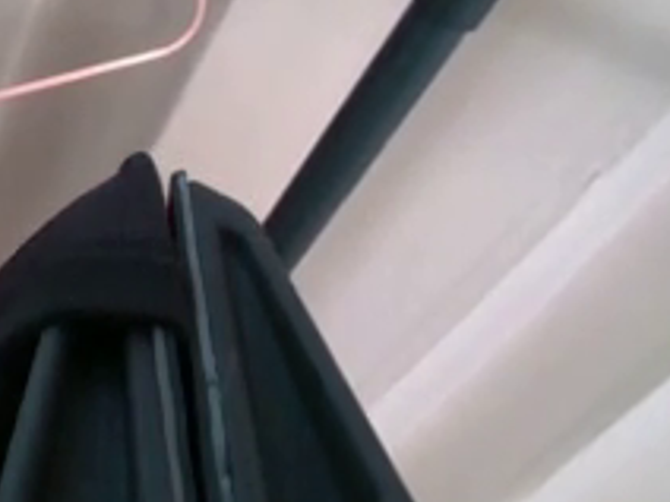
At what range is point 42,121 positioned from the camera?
641 millimetres

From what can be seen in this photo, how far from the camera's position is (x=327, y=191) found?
1.140ft

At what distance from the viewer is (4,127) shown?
2.110 ft

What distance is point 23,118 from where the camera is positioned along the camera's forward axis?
0.638 metres
